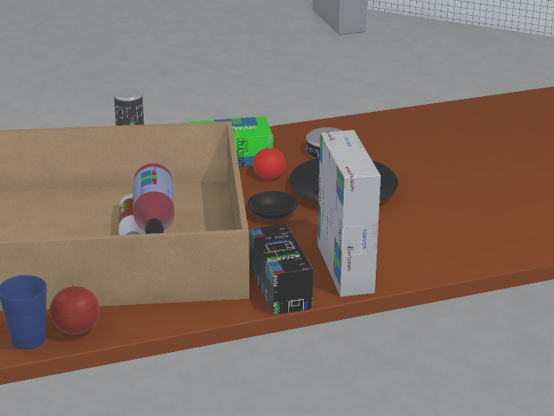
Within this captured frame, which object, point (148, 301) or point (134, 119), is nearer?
point (148, 301)

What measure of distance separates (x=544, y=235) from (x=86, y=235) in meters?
0.78

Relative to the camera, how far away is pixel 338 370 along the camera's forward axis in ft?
9.20

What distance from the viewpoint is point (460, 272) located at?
1.96m

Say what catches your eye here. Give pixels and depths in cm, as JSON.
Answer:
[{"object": "cup", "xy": [24, 310], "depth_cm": 172.8}, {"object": "bottle", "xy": [153, 198], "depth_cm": 195.5}]

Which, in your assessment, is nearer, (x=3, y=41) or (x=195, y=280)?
(x=195, y=280)

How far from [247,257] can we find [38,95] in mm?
2485

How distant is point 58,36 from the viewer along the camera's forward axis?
4.66 m

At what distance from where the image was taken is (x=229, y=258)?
185.4 centimetres

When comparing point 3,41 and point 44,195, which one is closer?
point 44,195

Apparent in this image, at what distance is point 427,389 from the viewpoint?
2.74 metres

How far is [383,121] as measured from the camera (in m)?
2.47

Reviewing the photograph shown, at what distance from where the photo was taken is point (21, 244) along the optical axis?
1.81m

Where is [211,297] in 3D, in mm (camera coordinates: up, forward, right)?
(-140, 1885, -102)

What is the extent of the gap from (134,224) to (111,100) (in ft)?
7.20

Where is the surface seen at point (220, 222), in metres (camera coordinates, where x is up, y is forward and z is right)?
(-0.025, 2.097, -0.098)

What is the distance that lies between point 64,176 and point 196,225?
0.930ft

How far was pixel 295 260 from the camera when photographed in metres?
1.85
